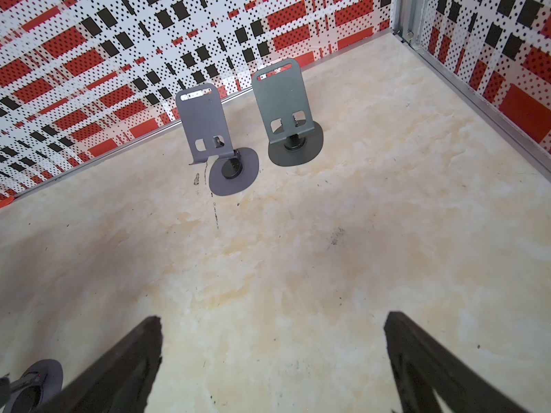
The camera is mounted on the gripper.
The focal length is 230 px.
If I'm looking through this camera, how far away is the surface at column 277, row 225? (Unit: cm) 28.5 centimetres
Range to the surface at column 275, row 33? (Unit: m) 0.419 metres
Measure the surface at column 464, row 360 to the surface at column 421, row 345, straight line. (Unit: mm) 160 millimetres
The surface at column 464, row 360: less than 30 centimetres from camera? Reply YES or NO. YES
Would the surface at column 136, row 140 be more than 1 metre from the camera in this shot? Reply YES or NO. NO
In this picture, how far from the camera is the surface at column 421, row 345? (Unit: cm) 7.5 centimetres
